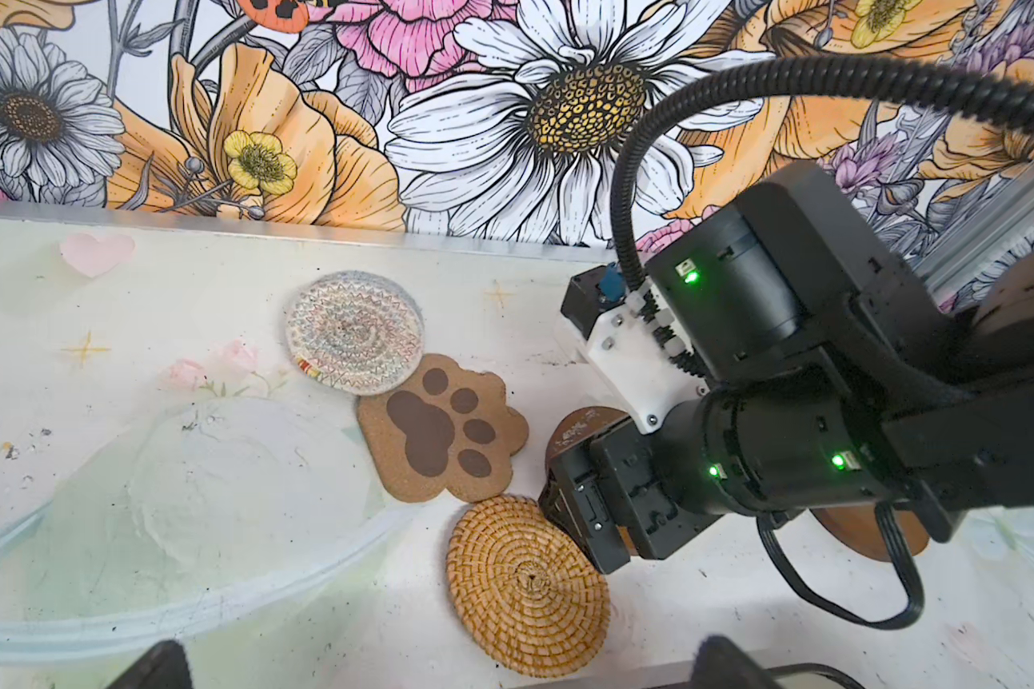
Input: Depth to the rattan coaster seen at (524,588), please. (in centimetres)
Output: 33.9 centimetres
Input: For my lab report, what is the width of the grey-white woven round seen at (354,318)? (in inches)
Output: 4.3 inches
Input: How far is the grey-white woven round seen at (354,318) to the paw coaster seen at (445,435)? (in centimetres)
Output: 11.5 centimetres
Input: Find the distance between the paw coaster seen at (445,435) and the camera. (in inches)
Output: 15.4 inches
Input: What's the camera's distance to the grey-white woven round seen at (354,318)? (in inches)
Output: 16.9 inches
